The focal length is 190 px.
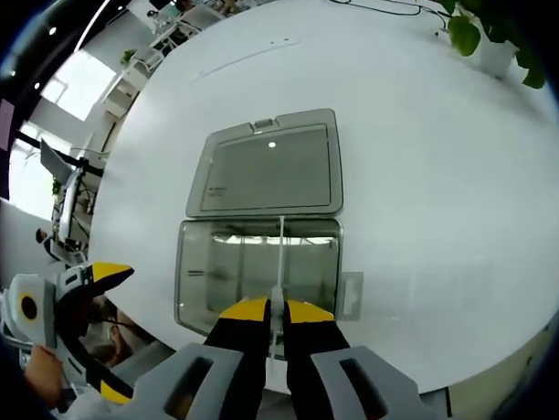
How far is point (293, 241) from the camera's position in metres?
0.187

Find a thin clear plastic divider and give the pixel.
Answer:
(278, 301)

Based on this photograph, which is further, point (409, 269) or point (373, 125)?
point (373, 125)

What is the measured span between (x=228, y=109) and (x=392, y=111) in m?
0.246

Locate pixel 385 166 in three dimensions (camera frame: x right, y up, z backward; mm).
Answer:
(110, 46, -174)

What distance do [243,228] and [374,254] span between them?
13.1cm

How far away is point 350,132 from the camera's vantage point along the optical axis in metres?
0.198

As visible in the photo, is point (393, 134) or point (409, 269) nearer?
point (409, 269)

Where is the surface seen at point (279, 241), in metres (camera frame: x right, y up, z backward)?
(0.000, -0.031, -0.193)

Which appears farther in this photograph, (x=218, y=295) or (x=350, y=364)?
(x=218, y=295)

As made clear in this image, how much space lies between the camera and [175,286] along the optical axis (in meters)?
0.172

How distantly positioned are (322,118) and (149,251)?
323mm

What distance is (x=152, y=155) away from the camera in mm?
344

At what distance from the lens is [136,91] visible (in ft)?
9.601

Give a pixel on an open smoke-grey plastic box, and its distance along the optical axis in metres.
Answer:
(178,274), 0.175 metres

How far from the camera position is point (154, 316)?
23.3cm

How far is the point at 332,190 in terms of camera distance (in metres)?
0.155

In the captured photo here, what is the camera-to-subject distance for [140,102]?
545 mm

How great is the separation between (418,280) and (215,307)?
220 mm
